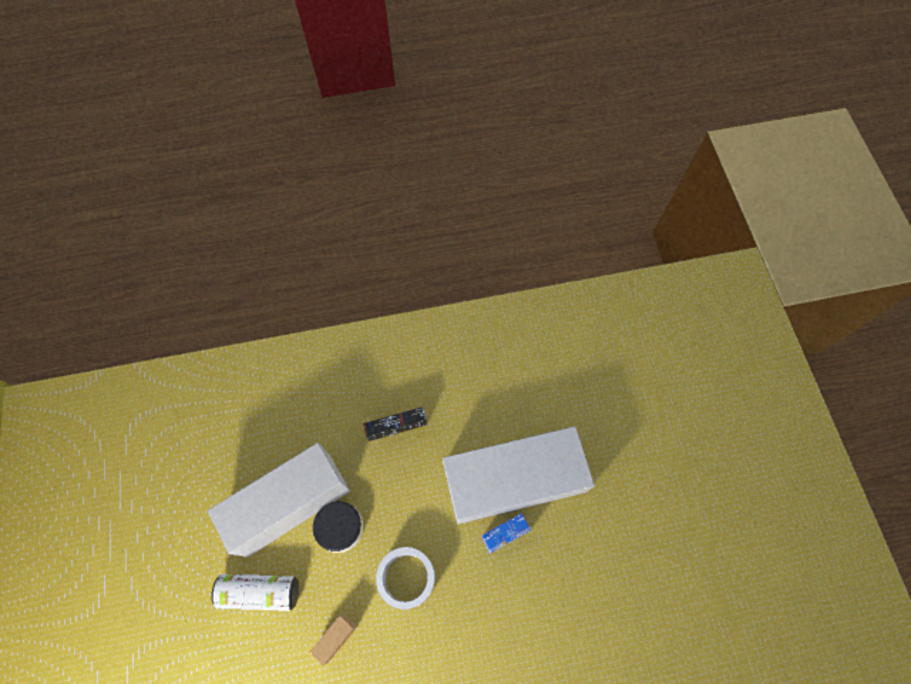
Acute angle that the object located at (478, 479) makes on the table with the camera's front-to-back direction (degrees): 77°
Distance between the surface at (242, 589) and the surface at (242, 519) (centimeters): 11.7 centimeters
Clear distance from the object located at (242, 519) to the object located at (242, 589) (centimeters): 3.0 centimeters
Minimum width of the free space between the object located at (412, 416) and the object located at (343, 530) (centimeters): 11.9 centimeters
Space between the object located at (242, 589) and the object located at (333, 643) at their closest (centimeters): 6.9 centimeters
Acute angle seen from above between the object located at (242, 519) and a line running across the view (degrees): 33°
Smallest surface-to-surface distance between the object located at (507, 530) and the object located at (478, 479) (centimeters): 1.1 centimeters
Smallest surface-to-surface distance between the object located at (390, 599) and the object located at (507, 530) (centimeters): 9.9 centimeters
